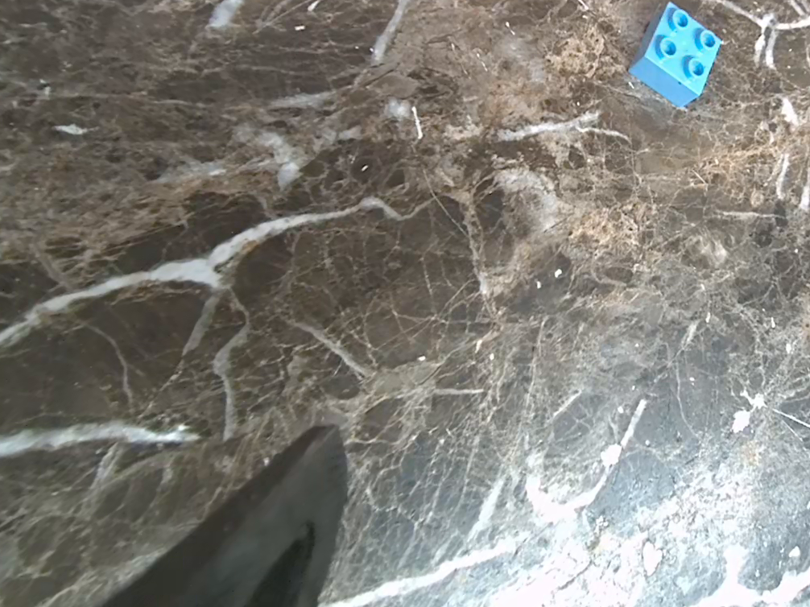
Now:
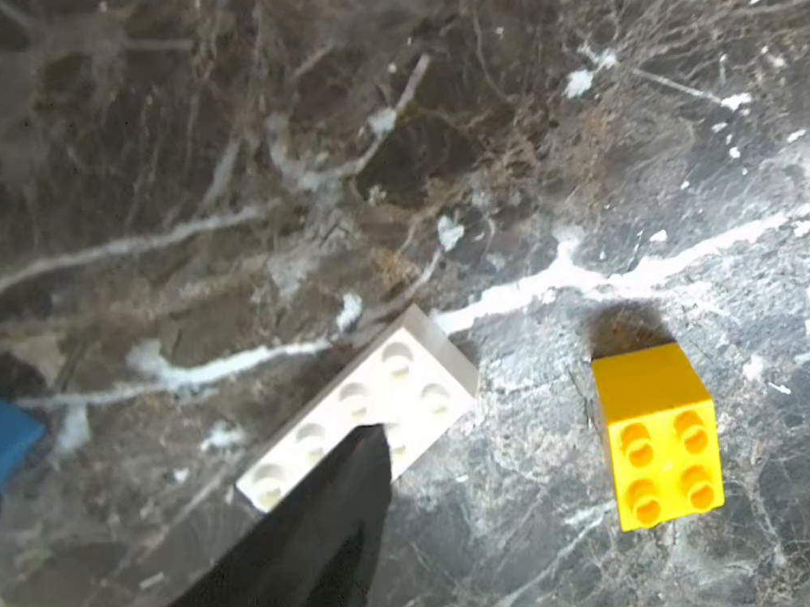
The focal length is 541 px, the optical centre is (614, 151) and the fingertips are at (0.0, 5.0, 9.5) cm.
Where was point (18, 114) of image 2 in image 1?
[335, 456]
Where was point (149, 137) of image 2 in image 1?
[435, 476]
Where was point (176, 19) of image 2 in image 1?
[474, 370]
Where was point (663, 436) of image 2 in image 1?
out of view
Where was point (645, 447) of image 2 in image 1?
out of view
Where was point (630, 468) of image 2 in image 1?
out of view
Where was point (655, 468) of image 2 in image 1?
out of view
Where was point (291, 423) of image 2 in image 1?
out of view
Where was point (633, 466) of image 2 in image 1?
out of view
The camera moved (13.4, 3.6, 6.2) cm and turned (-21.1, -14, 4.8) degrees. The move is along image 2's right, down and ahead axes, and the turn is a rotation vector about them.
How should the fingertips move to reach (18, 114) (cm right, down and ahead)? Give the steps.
Same point in image 1: (335, 456)
Lens distortion: small
With the camera's turn undone = (335, 456) rotated by (21.1, 14, -4.8) degrees = (523, 229)
Shift in x = 523 - 18 = 505 px
Pixels from centre = 523 - 614 = -91 px
Depth = (focal length * move right - pixels from centre * move ahead) / shift = (541 * 13.4 - (-91) * 6.2) / 505 = (7249.4 - (-564.2)) / 505 = 7813.6 / 505 = 15.5 cm
Right of the camera = (x - centre x) * depth / focal length = (18 - 614) * 15.5 / 541 = -17.1 cm
Down from the camera = (y - centre y) * depth / focal length = (114 - 151) * 15.5 / 541 = -1.1 cm
Offset = (right, down, depth) - fingertips = (-17.1, -1.1, 15.5) - (0.0, 5.0, 9.5) = (-17.1, -6.1, 6.0) cm
Would the fingertips close on that exact spot? no
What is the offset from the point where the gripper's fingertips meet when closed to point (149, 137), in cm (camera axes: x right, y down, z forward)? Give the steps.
Same point in image 1: (435, 476)
Lens distortion: small
With the camera's turn undone = (435, 476) rotated by (21.1, 14, -4.8) degrees = (603, 244)
Shift in x = 603 - 149 = 454 px
Pixels from centre = 603 - 614 = -11 px
Depth = (focal length * move right - pixels from centre * move ahead) / shift = (541 * 13.4 - (-11) * 6.2) / 454 = (7249.4 - (-68.2)) / 454 = 7317.6 / 454 = 16.1 cm
Right of the camera = (x - centre x) * depth / focal length = (149 - 614) * 16.1 / 541 = -13.8 cm
Down from the camera = (y - centre y) * depth / focal length = (137 - 151) * 16.1 / 541 = -0.4 cm
Offset = (right, down, depth) - fingertips = (-13.8, -0.4, 16.1) - (0.0, 5.0, 9.5) = (-13.8, -5.4, 6.6) cm
Would the fingertips close on that exact spot? no
